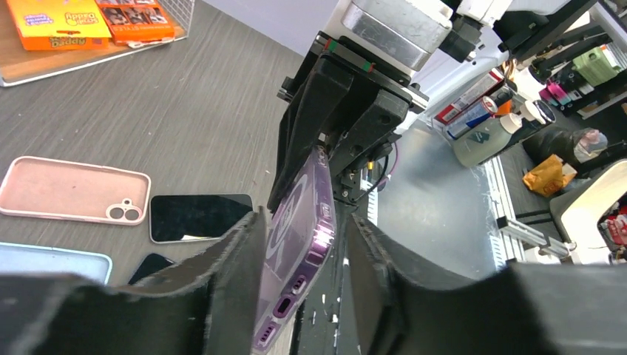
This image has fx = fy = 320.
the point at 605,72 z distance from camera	366.1 cm
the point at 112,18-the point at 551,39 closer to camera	The point at 551,39
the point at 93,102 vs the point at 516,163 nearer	The point at 93,102
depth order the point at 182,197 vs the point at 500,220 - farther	The point at 500,220
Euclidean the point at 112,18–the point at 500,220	92.7 cm
